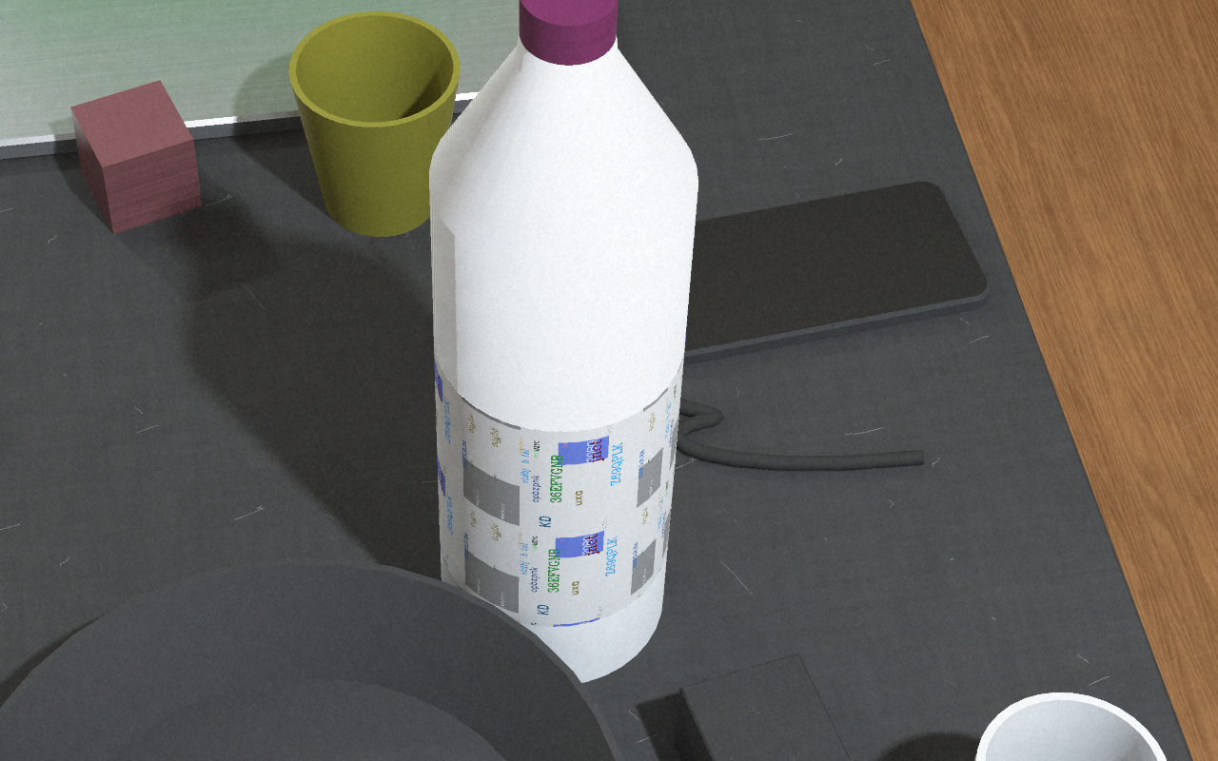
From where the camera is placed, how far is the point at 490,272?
795mm

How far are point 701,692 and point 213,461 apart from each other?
24.2 centimetres

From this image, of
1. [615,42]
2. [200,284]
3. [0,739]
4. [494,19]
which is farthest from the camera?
[494,19]

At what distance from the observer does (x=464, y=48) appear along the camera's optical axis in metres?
1.18

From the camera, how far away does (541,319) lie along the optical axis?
2.637ft

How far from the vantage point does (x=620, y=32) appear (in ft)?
3.97

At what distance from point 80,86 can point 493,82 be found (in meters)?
0.42

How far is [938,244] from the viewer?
1.11 metres

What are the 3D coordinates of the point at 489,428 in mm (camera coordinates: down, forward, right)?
(16, 855, -41)

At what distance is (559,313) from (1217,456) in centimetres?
113.8

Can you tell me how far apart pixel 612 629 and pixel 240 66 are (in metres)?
0.37

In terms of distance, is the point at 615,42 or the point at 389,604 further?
the point at 389,604

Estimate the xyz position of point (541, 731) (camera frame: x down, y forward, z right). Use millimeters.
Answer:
(129, 924, -25)

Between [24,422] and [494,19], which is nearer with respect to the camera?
[24,422]

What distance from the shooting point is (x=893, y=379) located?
1072 mm

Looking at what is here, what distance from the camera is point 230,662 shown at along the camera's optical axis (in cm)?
95.0

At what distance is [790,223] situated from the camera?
1.12 meters
